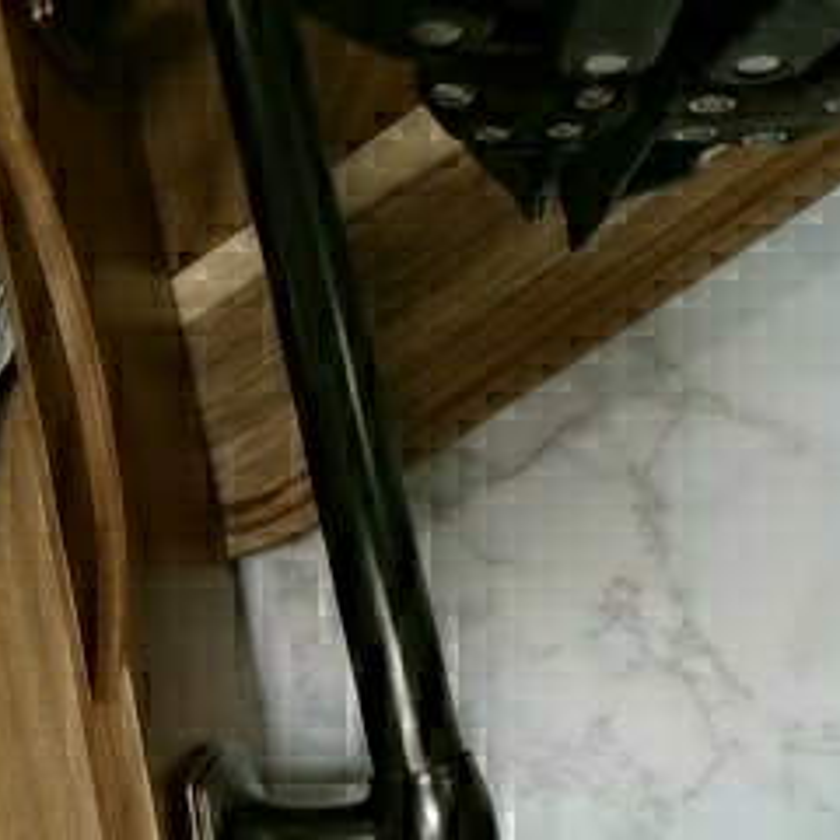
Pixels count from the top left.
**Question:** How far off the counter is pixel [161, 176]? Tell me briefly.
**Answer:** Pixel [161, 176] is 17 mm above the counter.

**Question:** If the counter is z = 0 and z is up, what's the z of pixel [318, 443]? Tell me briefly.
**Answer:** Pixel [318, 443] is 82 mm above the counter.

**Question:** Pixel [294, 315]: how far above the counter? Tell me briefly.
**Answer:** Pixel [294, 315] is 82 mm above the counter.

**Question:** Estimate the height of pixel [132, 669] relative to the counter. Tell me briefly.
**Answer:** Relative to the counter, the height of pixel [132, 669] is 111 mm.

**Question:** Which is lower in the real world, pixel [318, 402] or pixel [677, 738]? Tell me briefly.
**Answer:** The one that's lower is pixel [677, 738].

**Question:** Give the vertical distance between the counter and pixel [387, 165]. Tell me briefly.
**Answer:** Measured up from the counter, pixel [387, 165] is at 15 mm.

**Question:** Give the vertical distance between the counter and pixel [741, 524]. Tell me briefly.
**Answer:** Measured up from the counter, pixel [741, 524] is at 0 mm.

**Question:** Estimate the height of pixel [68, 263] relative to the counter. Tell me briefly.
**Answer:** Pixel [68, 263] is 102 mm above the counter.

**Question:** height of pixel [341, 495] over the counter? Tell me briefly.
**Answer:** Relative to the counter, the height of pixel [341, 495] is 83 mm.

